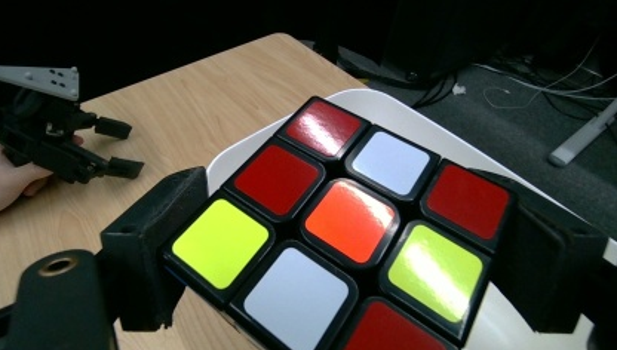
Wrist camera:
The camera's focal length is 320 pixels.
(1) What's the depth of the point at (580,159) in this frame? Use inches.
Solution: approx. 52.9 inches
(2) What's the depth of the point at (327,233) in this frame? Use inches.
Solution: approx. 2.7 inches
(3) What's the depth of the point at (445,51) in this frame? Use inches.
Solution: approx. 59.0 inches
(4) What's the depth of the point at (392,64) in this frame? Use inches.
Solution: approx. 65.1 inches
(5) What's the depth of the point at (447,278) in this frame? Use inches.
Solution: approx. 2.5 inches
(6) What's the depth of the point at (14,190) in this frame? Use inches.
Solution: approx. 13.4 inches
